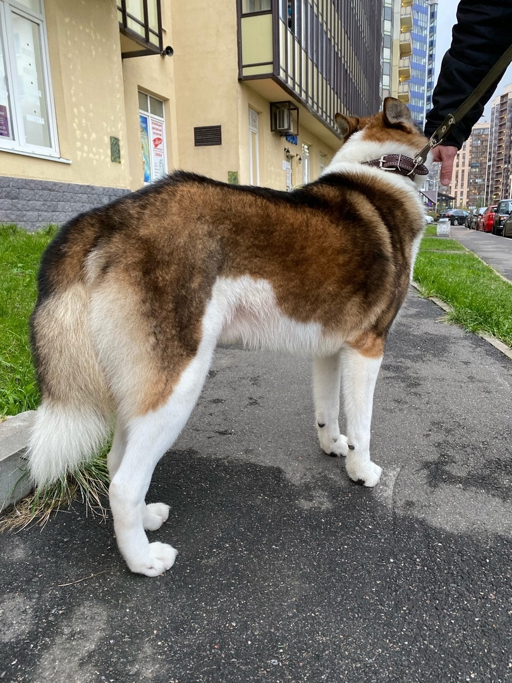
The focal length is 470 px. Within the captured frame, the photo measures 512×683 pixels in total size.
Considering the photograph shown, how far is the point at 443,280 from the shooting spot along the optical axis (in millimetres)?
7836

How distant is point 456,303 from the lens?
641 cm

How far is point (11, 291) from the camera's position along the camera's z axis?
4.73 m

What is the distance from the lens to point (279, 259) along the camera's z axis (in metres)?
2.09

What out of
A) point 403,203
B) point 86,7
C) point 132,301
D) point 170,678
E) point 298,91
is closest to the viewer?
point 170,678

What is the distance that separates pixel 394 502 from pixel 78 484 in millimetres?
1657

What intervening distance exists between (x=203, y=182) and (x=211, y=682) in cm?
189

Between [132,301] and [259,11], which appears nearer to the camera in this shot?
[132,301]

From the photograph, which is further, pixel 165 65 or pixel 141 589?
pixel 165 65

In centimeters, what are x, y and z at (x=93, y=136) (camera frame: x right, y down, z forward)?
(-338, -425, 971)

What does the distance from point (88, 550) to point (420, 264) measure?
9.28 m

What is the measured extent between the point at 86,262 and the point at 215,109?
1445 centimetres

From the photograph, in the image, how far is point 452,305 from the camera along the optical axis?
657 centimetres

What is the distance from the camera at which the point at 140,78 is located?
12.5m

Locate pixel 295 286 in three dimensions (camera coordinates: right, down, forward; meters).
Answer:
(0.18, -0.25, 2.15)

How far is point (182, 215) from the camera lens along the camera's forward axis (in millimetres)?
1924

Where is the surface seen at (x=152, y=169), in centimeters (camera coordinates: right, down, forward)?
(-301, -502, 1366)

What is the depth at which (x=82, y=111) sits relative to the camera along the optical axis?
9359 millimetres

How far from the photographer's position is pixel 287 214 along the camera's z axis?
215 centimetres

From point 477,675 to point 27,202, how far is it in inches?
348

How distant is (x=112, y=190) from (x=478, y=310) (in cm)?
794

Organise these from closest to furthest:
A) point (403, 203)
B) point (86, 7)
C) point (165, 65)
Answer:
point (403, 203), point (86, 7), point (165, 65)

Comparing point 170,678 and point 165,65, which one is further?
point 165,65
